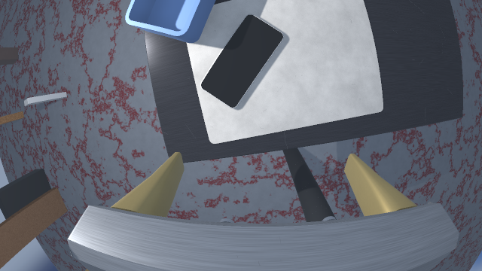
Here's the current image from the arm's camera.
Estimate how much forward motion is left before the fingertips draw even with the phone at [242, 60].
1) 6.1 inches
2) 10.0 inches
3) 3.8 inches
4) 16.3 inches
2
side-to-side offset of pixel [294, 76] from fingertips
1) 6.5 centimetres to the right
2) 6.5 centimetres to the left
1
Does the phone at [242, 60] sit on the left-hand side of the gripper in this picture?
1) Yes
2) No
1
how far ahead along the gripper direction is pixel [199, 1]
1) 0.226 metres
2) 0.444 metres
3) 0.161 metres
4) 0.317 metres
1
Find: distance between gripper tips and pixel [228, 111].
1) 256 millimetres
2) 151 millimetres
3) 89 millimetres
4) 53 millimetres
1
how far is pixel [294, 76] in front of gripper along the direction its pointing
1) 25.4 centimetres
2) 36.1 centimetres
1
